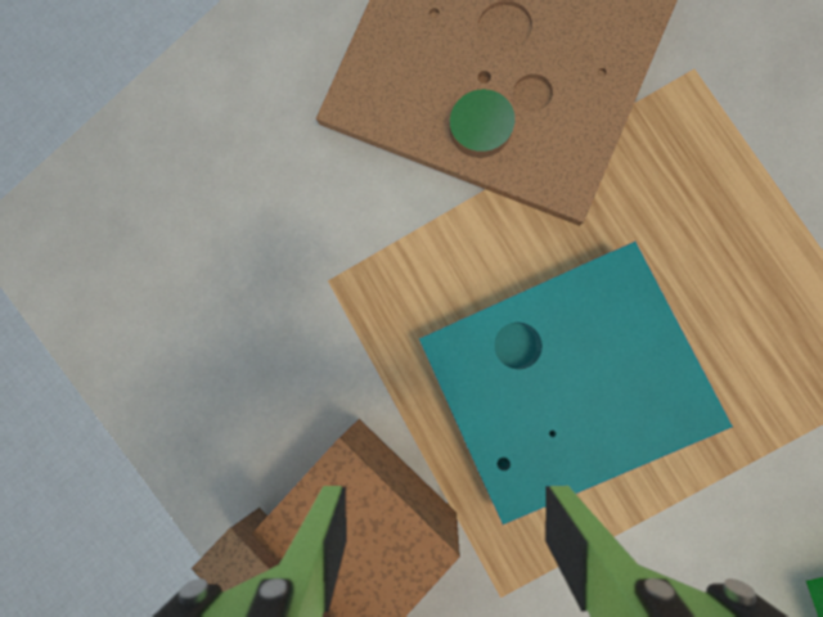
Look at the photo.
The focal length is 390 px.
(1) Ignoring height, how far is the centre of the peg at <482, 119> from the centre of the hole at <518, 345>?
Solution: 158 mm.
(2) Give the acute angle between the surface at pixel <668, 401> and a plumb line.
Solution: 90 deg.
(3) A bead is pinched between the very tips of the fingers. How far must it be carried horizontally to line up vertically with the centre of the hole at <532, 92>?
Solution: 238 mm.
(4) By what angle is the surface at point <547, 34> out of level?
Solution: 0 deg.
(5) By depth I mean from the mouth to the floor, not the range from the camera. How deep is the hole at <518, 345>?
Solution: 16 mm.
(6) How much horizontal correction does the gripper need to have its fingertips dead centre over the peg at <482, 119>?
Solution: 206 mm.
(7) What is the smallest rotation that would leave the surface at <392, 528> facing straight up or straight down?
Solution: 0 deg.
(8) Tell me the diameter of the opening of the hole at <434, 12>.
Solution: 8 mm.
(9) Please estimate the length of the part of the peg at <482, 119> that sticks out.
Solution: 10 mm.
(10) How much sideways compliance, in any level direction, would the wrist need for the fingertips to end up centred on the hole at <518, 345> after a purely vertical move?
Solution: 67 mm.
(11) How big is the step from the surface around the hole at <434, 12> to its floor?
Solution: 4 mm.
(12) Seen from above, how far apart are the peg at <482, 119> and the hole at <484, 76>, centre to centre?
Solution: 38 mm.
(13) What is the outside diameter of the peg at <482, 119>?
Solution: 45 mm.
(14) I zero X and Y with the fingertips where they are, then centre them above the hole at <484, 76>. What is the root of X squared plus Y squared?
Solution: 244 mm.
